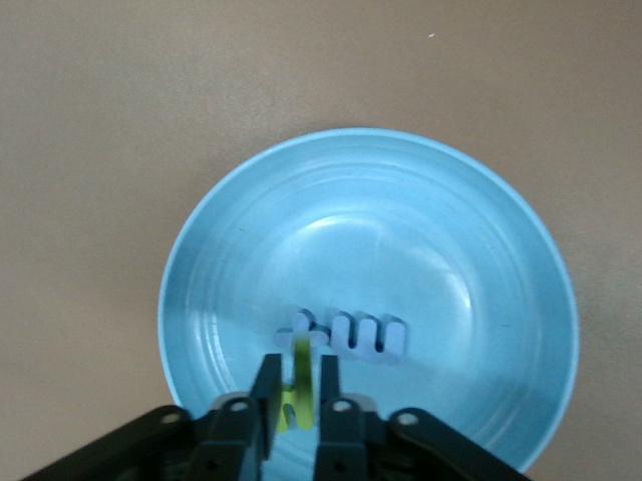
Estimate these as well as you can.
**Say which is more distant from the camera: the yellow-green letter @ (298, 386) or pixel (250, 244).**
pixel (250, 244)

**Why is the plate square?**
It isn't; the plate is round.

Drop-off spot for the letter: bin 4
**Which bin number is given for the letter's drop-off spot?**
Bin 4.

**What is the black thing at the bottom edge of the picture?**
A robot gripper.

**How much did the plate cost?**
Can't tell from the photo.

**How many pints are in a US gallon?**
8 pints.

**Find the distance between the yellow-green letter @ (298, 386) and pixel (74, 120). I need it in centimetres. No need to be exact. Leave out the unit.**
20

